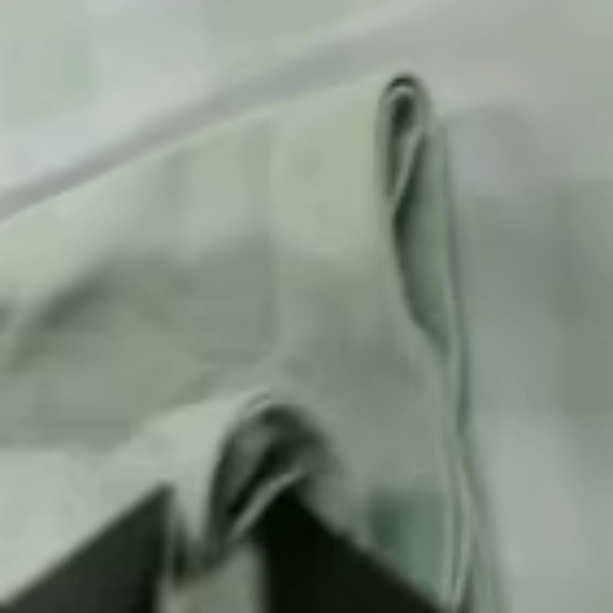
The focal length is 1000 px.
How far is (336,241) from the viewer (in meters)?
0.202

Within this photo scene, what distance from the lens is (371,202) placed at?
19.6 centimetres

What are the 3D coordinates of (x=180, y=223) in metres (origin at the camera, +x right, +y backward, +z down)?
(-0.029, -0.228, -0.019)

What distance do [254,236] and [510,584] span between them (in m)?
0.087

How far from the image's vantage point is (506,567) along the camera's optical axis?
0.634 feet

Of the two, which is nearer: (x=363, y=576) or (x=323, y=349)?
(x=363, y=576)

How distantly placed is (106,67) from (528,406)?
5.35 inches

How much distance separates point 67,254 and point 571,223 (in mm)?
127

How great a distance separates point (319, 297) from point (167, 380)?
0.052 meters

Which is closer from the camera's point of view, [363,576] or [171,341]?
[363,576]

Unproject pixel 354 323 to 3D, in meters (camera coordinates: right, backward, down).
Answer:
(0.010, -0.204, 0.004)

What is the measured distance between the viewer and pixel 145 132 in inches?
9.59

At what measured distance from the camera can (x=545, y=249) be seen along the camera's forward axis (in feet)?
0.598

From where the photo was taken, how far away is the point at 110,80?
25.0 cm

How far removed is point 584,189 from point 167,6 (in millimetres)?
112

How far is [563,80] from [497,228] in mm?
28

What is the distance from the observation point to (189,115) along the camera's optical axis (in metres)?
0.234

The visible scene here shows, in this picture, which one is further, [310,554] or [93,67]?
[93,67]

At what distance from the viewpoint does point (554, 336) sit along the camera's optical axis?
0.599ft

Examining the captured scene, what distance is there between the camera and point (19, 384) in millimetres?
269

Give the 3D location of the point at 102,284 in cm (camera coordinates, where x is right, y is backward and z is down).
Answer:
(-5.0, -24.2, -0.5)
